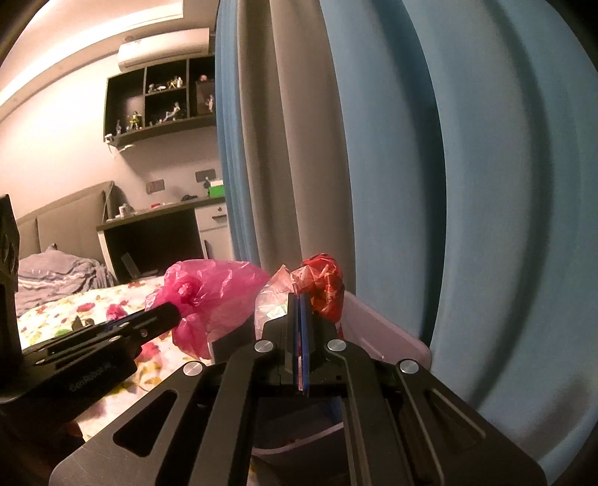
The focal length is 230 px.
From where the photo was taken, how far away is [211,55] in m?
1.283

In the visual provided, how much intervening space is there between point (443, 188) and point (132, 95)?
7.287 feet

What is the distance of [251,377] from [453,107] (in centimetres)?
20.3

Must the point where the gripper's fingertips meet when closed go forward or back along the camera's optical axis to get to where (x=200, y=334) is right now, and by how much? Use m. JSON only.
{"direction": "forward", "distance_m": 0.030}

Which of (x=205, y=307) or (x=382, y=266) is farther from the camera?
(x=382, y=266)

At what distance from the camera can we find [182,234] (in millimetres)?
1433

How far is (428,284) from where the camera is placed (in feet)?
0.735

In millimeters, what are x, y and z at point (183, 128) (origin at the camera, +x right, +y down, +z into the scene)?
(-931, -954, 1548)

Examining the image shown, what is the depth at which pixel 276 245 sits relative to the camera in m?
0.476

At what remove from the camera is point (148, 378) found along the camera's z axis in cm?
23.9

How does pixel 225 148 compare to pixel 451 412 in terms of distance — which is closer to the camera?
pixel 451 412

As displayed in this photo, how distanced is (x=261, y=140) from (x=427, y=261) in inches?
14.24

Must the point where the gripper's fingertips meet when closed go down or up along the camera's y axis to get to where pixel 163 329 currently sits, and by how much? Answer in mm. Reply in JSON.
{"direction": "down", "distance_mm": 20}

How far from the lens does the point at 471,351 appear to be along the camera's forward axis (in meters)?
0.141

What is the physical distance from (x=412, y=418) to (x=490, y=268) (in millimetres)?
137

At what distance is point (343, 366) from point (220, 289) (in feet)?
0.444

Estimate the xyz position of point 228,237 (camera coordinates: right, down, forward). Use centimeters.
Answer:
(-44.0, -4.9, 142.8)

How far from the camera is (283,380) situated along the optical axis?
6.9cm

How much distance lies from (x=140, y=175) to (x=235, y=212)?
1219 mm

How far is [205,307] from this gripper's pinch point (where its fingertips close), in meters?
0.086

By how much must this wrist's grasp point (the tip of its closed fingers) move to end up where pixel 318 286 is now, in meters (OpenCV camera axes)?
(0.012, -0.011, 0.011)

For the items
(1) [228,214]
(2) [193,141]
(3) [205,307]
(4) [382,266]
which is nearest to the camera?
(3) [205,307]

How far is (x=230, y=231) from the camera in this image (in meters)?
1.415

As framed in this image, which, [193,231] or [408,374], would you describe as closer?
[408,374]

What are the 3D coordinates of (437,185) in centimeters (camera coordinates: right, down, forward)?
(13.9, -5.9, 19.4)

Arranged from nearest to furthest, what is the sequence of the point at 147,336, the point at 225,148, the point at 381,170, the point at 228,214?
the point at 147,336, the point at 381,170, the point at 225,148, the point at 228,214

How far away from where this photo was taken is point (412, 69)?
16.1 cm
